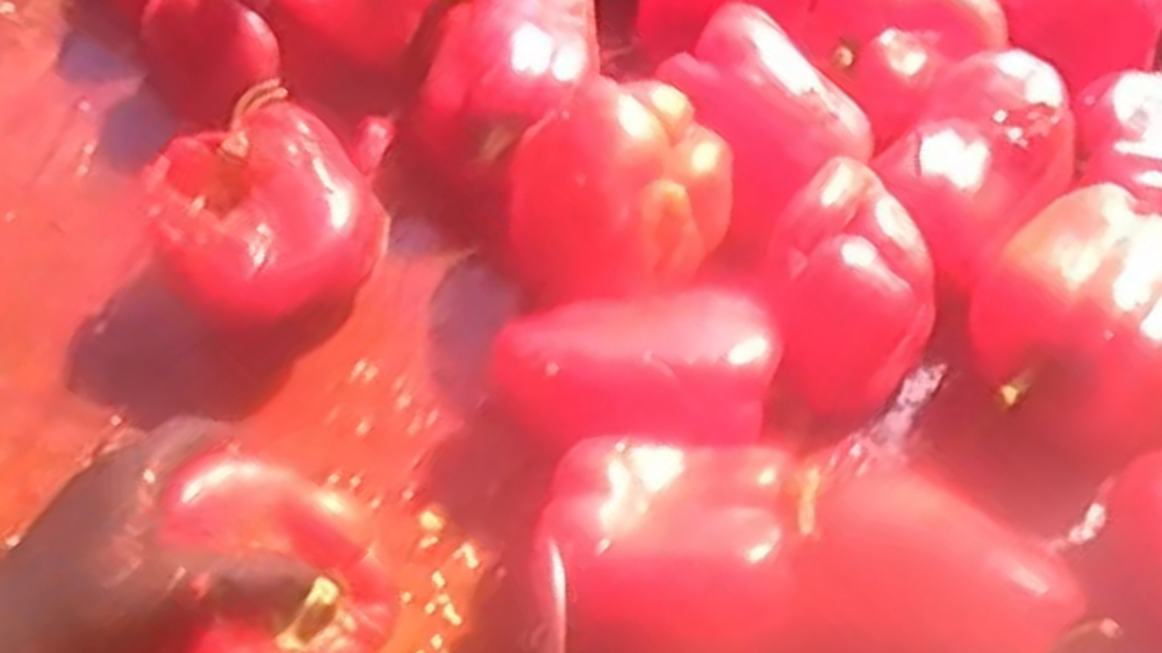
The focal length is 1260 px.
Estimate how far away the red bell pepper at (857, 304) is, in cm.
55.3
